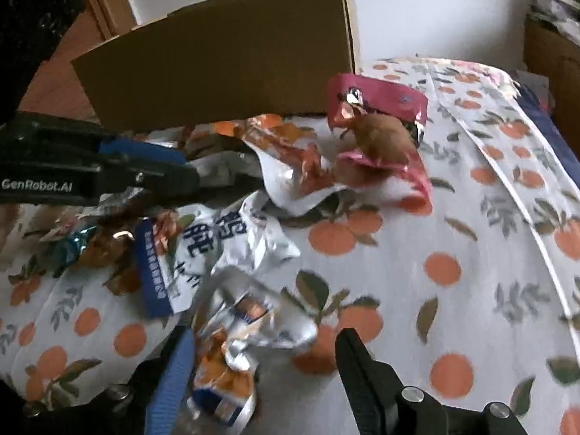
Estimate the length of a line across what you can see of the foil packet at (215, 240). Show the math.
Physical size ≈ 8.1 cm
Endpoints: (140, 277), (269, 214)
Apparent size = √((269 − 140)² + (277 − 214)²) = 144 px
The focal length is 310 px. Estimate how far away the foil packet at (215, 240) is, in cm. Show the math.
Depth = focal length × physical size ÷ apparent size = 310 × 8.1 ÷ 144 = 17.4 cm
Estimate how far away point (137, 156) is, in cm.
14.8
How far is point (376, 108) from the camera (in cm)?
20.1
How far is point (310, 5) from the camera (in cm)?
18.0
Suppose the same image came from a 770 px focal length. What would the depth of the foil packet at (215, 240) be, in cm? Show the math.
Depth = focal length × physical size ÷ apparent size = 770 × 8.1 ÷ 144 = 43.3 cm
